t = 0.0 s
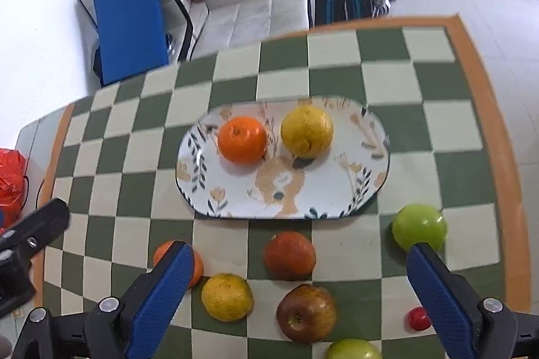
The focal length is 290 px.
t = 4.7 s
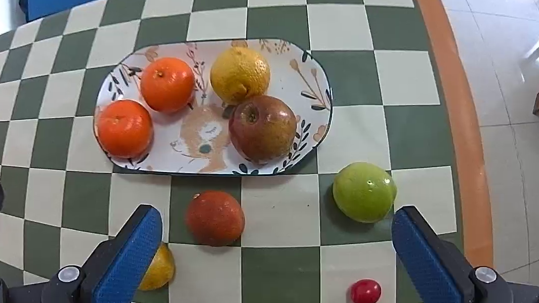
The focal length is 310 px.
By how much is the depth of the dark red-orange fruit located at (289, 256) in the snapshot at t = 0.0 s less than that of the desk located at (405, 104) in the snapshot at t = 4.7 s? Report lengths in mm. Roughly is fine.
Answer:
61 millimetres
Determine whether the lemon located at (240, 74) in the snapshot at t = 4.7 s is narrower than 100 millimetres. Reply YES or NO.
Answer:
YES
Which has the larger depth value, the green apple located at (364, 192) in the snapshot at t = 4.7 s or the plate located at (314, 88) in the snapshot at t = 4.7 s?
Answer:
The plate
